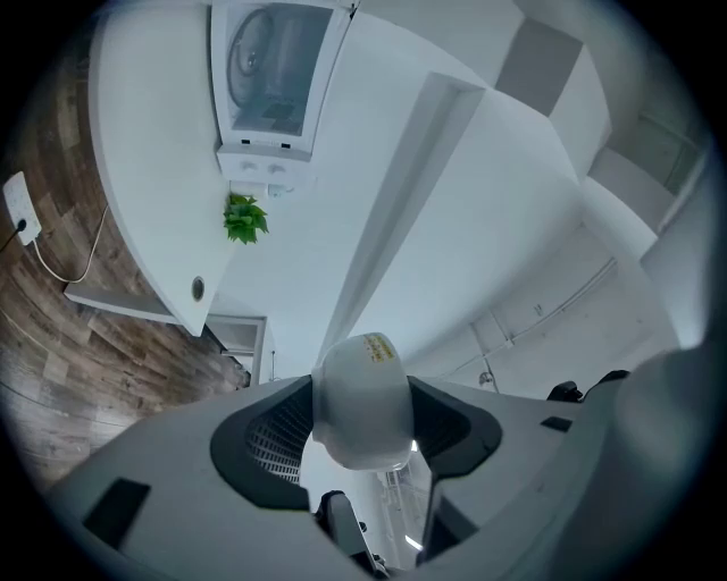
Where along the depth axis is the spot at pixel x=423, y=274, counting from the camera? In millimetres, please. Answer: Depth: 1000 mm.
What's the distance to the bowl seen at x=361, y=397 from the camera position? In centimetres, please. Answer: 8.1 cm, roughly.
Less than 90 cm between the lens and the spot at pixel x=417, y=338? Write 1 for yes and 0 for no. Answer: 0
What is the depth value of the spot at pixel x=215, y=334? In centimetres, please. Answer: 143.5 cm or so.
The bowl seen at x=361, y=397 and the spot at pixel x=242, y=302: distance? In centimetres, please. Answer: It's about 142.6 cm.
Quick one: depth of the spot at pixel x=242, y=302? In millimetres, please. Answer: 1162 mm, roughly.
